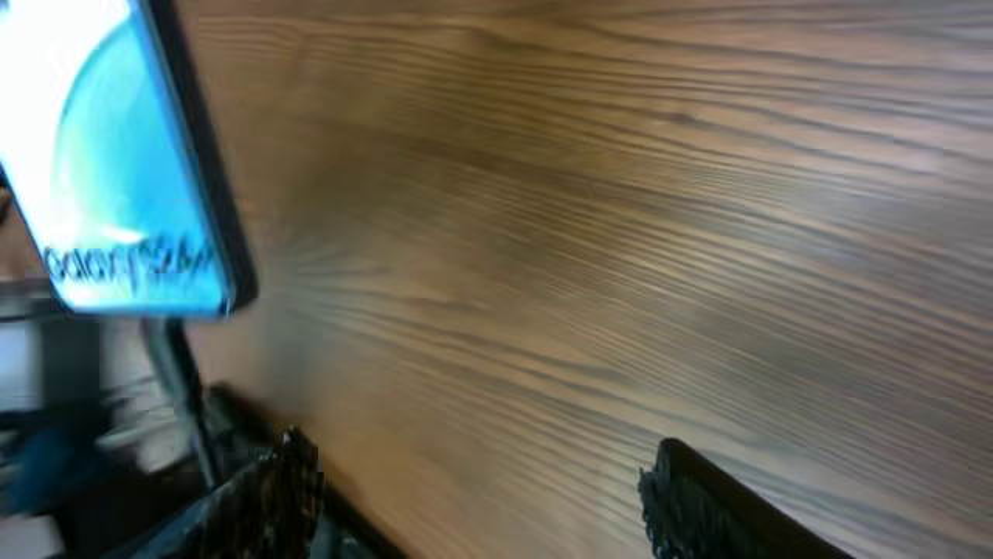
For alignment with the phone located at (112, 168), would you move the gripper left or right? Left.
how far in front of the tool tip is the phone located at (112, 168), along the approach ~2.6cm.
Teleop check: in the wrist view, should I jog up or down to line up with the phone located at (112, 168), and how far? Up by 5.0cm.
